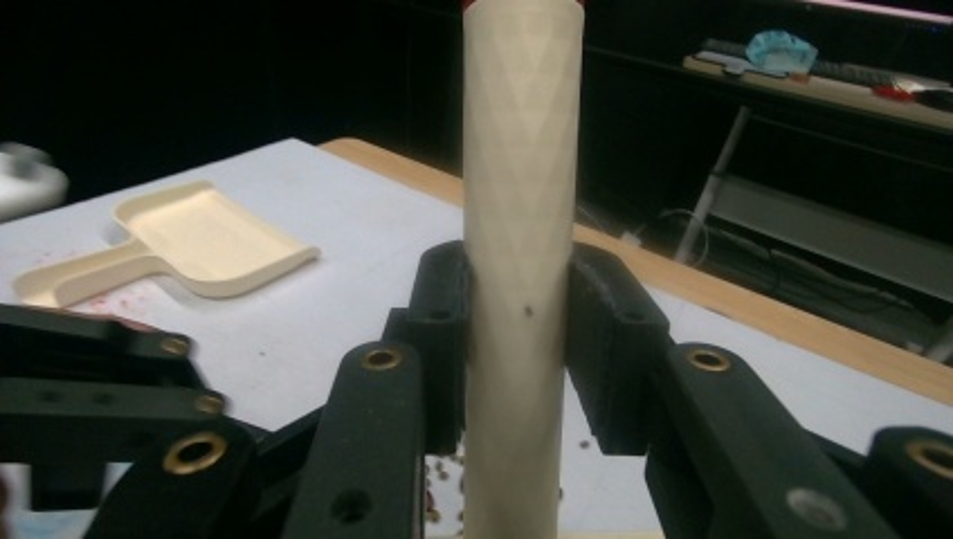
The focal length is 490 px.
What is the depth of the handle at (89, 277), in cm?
36.1
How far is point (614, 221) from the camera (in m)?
1.885
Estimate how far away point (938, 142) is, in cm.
88.3
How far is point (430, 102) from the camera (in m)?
1.604
